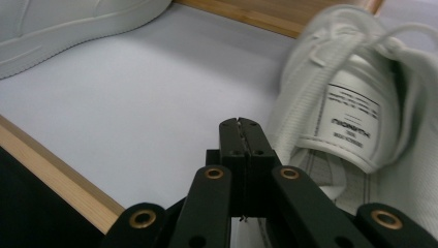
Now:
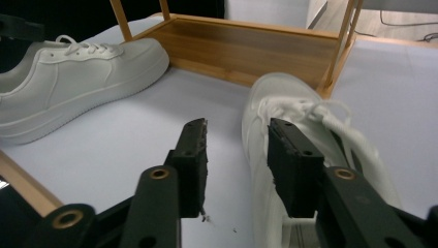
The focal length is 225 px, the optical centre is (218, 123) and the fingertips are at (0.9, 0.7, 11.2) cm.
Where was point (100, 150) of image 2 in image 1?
[95, 92]
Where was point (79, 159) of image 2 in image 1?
[69, 102]
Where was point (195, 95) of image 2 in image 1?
[207, 37]
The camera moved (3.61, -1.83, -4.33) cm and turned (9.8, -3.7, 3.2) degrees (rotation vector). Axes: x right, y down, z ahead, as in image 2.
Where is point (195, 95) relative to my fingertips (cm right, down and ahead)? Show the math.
Match in image 1: (207, 37)
Lens distortion: small
Without the rotation = (207, 37) rotated by (-9.8, 3.7, -3.2) degrees = (218, 79)
Parallax in x = 218 - 195 = 23 px
Pixels from centre = 218 - 218 = 0 px
Depth = (focal length * move right - pixels from centre * move ahead) / parallax = (225 * 3.61 - 0 * (-4.33)) / 23 = (812.25 - 0) / 23 = 812.25 / 23 = 35.3 cm
Right of the camera = (x - centre x) * depth / focal length = (195 - 218) * 35.3 / 225 = -3.6 cm
Down from the camera = (y - centre y) * depth / focal length = (95 - 123) * 35.3 / 225 = -4.4 cm
Offset = (right, down, depth) - fingertips = (-3.6, -4.4, 35.3) - (0.9, 0.7, 11.2) = (-4.5, -5.1, 24.1) cm
Between the fingers? no
